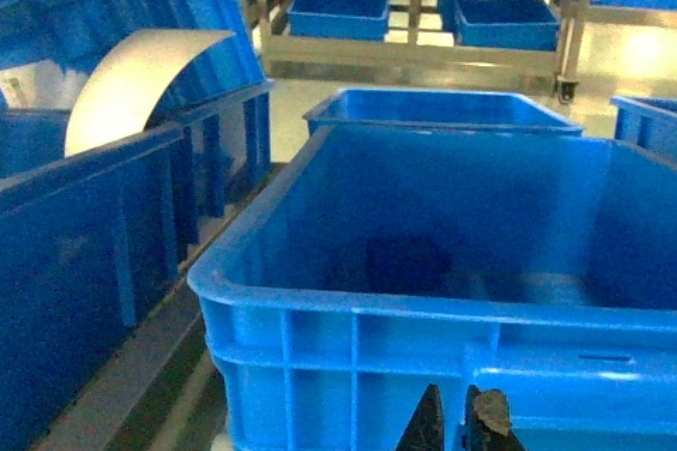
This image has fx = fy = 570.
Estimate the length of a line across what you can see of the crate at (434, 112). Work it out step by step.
Real size ≈ 33.1 cm
Endpoints: (309, 112), (553, 112)
Size in the image = 553 - 309 = 244 px
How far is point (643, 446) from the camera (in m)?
0.243
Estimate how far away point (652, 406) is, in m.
0.212
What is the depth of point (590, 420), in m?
0.214
